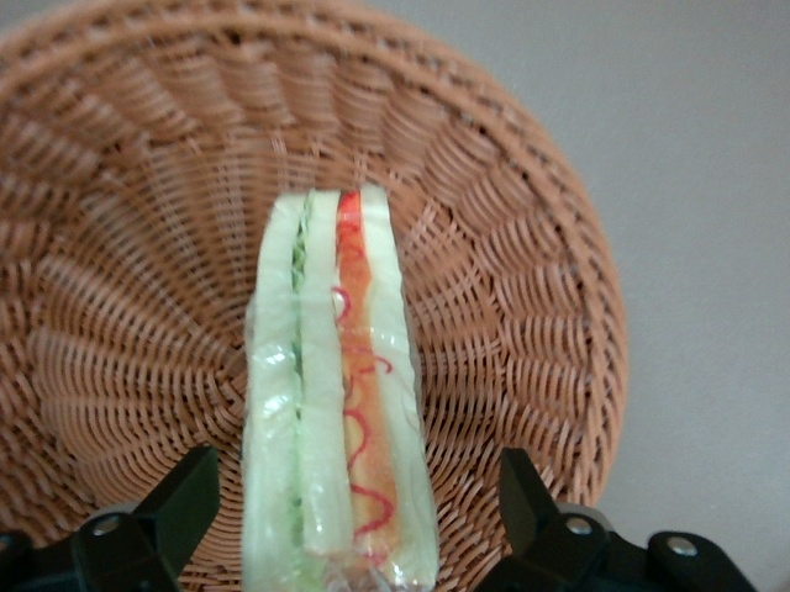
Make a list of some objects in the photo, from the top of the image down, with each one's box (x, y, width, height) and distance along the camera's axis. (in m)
- brown wicker basket: [0, 0, 627, 590], 0.198 m
- wrapped sandwich: [242, 186, 196, 406], 0.123 m

